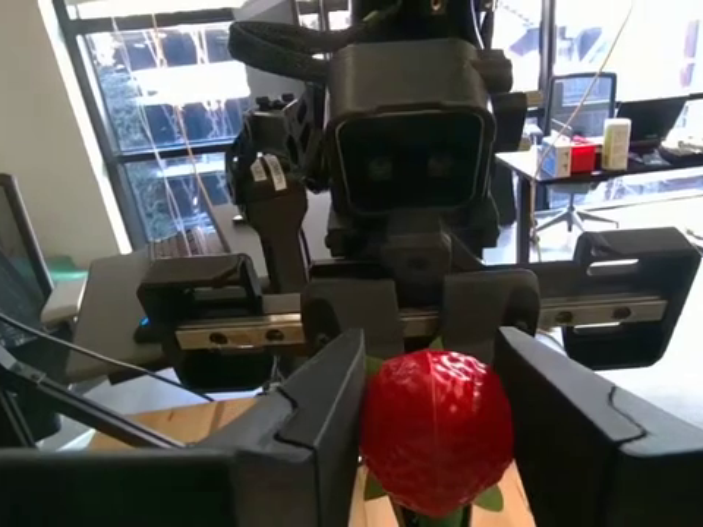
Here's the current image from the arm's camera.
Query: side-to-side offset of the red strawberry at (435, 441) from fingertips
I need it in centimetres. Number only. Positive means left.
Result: +0.3
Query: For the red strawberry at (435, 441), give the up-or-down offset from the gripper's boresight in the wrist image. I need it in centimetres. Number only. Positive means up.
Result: -0.3
